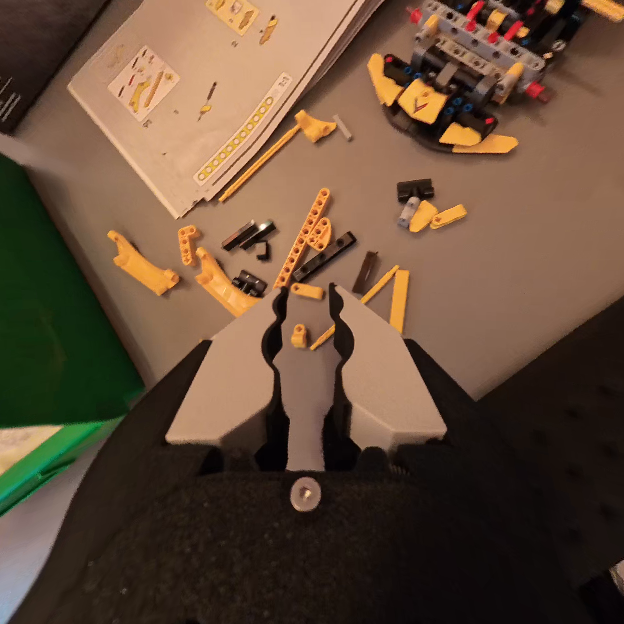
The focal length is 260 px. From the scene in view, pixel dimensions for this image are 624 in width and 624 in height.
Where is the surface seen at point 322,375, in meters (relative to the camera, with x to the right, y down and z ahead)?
(0.008, 0.047, 0.193)

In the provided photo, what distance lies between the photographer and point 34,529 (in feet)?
0.73

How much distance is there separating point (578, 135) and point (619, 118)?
0.082 ft

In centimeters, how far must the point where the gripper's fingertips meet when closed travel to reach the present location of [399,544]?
12.2

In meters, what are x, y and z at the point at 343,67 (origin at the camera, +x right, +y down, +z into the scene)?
(0.025, -0.196, 0.210)

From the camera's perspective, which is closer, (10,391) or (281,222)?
(10,391)

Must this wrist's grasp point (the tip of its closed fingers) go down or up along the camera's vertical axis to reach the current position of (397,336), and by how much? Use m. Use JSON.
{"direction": "down", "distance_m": 0.024}

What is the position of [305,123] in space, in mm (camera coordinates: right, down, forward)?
(-5, -148, 206)

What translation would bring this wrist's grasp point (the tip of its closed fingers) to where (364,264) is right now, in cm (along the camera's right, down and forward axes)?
(3.8, -2.0, 3.7)

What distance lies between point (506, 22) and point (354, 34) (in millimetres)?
102

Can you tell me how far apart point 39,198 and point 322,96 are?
0.28 m

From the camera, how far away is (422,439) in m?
0.06

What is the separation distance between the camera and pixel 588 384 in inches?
5.80

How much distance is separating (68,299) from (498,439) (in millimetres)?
273

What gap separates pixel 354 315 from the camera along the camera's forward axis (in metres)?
0.11

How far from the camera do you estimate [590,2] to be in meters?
0.15

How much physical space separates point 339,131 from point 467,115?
0.09 m

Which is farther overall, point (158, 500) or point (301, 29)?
point (301, 29)

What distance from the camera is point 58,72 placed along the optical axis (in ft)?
0.85

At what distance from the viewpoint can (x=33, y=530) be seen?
22.3 cm

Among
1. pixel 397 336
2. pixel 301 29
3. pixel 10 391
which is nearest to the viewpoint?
pixel 397 336

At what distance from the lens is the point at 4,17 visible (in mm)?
216

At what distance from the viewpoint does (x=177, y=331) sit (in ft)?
0.71

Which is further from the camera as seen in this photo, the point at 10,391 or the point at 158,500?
the point at 10,391

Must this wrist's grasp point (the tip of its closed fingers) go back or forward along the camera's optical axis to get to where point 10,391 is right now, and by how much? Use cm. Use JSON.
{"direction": "back", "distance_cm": 2.4}

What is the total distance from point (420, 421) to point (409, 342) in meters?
0.03

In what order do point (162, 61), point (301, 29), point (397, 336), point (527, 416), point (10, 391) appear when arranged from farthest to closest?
1. point (162, 61)
2. point (301, 29)
3. point (527, 416)
4. point (10, 391)
5. point (397, 336)
